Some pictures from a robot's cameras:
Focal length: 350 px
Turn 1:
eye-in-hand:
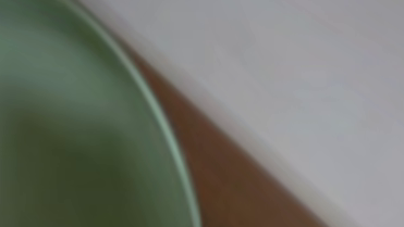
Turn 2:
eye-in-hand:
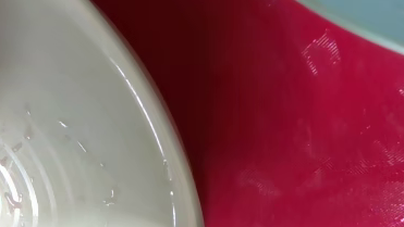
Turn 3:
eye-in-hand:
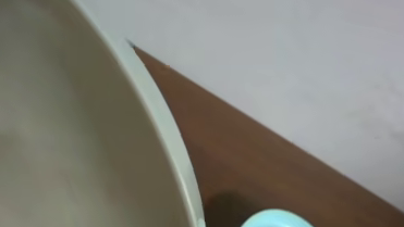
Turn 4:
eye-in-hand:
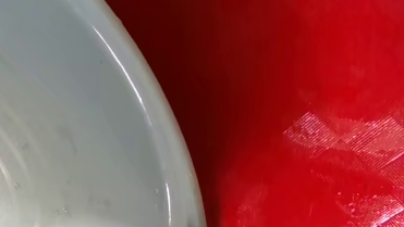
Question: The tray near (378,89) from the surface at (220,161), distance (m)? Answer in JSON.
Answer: {"answer_m": 0.043}

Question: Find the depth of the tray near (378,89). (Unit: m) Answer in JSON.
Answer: {"answer_m": 0.083}

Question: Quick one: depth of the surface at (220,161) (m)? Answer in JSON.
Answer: {"answer_m": 0.096}

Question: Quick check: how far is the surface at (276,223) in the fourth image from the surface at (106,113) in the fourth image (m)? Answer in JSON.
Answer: {"answer_m": 0.056}

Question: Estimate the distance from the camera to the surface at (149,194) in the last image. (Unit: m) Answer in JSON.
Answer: {"answer_m": 0.101}

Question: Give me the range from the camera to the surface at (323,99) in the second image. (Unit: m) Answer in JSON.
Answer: {"answer_m": 0.087}

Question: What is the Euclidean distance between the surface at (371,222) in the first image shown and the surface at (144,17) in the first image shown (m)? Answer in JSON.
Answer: {"answer_m": 0.485}

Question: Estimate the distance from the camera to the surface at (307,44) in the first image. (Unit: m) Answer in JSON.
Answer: {"answer_m": 0.471}

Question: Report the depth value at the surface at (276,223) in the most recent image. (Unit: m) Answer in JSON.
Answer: {"answer_m": 0.098}

